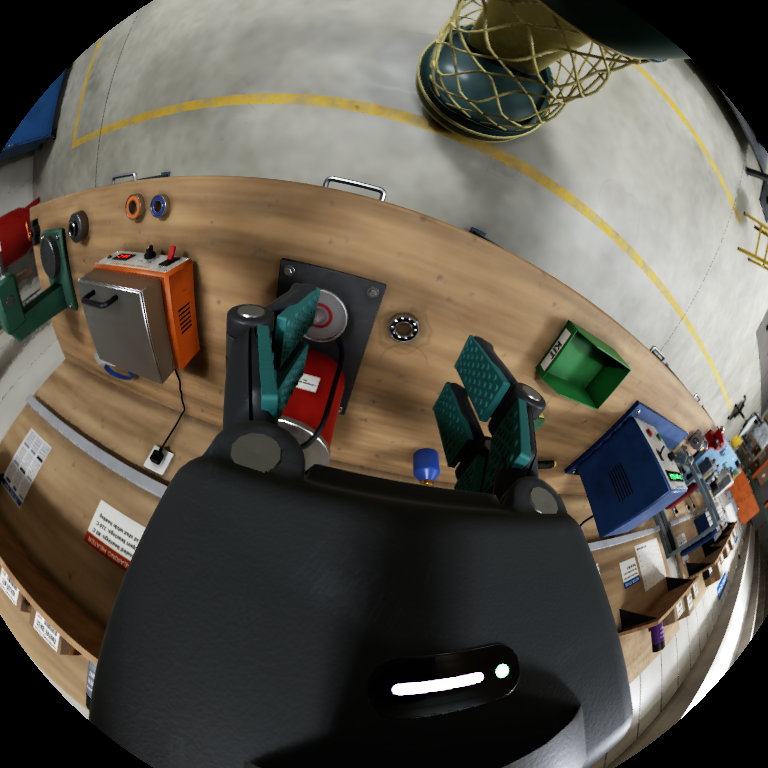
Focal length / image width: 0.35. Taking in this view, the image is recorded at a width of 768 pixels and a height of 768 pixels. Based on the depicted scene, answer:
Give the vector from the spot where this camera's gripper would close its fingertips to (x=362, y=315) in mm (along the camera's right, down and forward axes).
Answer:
(-40, -121, 370)

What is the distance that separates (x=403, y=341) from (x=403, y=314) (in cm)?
5.7

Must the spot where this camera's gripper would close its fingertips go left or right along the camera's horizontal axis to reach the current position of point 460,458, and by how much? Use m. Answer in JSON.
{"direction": "right", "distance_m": 0.036}

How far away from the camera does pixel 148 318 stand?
34.8 centimetres

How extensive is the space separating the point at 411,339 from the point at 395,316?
0.057 m

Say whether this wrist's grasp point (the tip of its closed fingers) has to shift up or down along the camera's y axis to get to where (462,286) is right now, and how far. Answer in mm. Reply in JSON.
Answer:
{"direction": "up", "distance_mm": 168}

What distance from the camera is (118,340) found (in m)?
0.367

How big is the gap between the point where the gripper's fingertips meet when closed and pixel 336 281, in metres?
0.380

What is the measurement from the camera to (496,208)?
1.006 meters

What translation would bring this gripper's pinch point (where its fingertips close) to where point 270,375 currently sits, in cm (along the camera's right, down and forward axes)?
(-2.4, 0.7, -7.3)

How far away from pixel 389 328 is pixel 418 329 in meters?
0.055

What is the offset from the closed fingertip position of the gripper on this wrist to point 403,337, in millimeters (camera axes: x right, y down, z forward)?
(38, -81, 388)

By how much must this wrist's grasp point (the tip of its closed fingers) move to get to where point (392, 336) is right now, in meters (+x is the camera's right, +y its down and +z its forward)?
(0.017, -0.083, 0.388)

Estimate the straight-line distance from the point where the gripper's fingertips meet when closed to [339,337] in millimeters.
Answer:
393

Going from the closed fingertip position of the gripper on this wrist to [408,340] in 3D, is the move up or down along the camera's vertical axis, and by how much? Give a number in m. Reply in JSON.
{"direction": "up", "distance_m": 0.076}

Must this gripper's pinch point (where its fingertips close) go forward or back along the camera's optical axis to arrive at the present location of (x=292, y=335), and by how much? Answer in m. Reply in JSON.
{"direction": "back", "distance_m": 0.033}

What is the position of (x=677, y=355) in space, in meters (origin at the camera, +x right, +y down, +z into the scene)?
(2.596, -0.252, 1.353)

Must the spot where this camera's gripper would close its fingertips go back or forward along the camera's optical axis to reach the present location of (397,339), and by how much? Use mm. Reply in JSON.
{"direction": "forward", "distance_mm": 394}

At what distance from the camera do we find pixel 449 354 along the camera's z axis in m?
0.555

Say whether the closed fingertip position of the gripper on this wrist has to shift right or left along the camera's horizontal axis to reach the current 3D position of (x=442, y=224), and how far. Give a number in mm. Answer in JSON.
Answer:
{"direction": "right", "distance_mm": 97}
